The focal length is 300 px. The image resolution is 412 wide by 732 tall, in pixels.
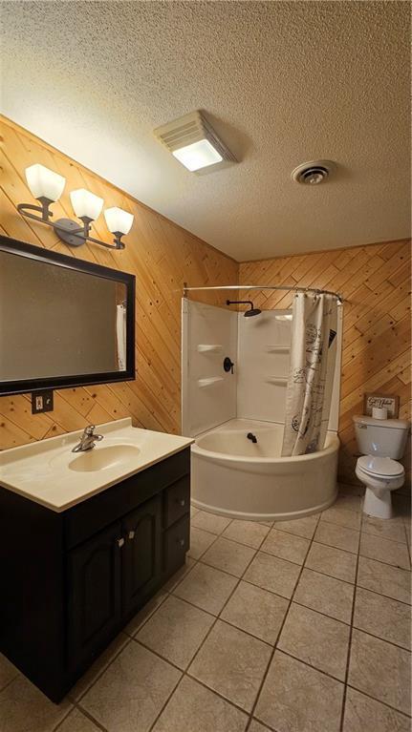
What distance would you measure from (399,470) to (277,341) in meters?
1.66

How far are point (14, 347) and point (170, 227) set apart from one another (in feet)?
5.19

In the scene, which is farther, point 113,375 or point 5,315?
point 113,375

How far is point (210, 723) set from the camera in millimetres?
1064

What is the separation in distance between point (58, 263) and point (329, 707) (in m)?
2.27

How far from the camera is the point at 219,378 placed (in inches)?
126

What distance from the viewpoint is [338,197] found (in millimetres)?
1995

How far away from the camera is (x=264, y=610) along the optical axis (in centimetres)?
153

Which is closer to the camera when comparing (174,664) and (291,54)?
(291,54)

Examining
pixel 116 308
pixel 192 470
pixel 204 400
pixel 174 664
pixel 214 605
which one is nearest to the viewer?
pixel 174 664

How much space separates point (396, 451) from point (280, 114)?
8.63ft

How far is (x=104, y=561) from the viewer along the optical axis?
48.6 inches

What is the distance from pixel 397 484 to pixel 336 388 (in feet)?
3.35

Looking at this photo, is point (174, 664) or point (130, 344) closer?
point (174, 664)

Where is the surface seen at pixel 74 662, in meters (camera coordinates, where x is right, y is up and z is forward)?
(-0.50, -1.14, 1.13)

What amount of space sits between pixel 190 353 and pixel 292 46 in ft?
6.61

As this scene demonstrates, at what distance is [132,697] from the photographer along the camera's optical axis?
1146mm

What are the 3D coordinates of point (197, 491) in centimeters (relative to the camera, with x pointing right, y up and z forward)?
(-7, -106, 250)

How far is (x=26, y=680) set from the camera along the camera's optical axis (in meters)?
1.20

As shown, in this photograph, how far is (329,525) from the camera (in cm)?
227

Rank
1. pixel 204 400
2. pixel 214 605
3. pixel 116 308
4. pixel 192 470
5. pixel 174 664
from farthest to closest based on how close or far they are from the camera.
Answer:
pixel 204 400 → pixel 192 470 → pixel 116 308 → pixel 214 605 → pixel 174 664

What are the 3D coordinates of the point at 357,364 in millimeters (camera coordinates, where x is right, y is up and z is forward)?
(1505, 19, 2947)

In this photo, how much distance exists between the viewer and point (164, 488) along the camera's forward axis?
5.13ft
